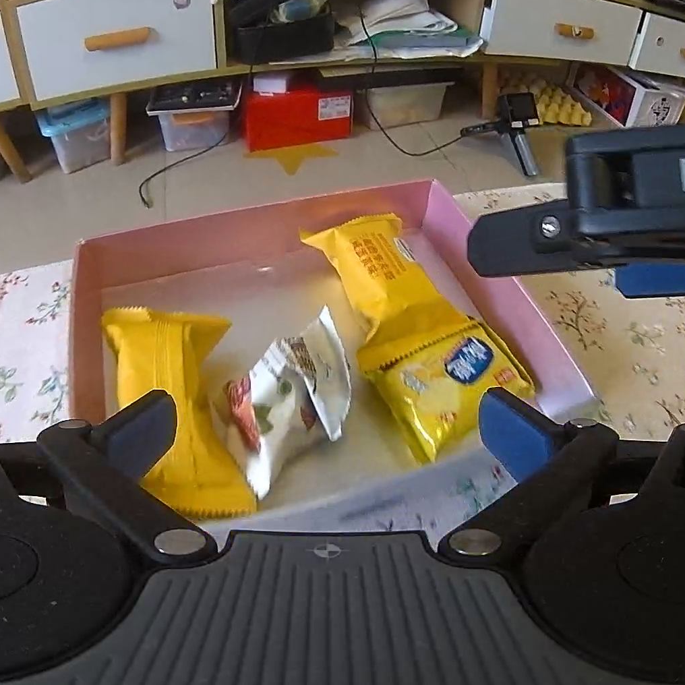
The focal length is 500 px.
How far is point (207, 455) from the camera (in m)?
0.212
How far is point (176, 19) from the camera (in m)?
0.804
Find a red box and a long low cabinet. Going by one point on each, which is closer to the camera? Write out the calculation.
Red box: pixel (294, 112), depth ≈ 101.6 cm
Long low cabinet: pixel (112, 37), depth ≈ 78.1 cm
Comparison: 78.1 < 101.6
Closer to the camera: long low cabinet
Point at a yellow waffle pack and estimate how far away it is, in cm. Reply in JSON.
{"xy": [382, 273], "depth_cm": 28.6}
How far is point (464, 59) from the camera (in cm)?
100.3
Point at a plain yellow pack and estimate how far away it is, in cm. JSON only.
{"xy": [166, 348], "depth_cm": 23.8}
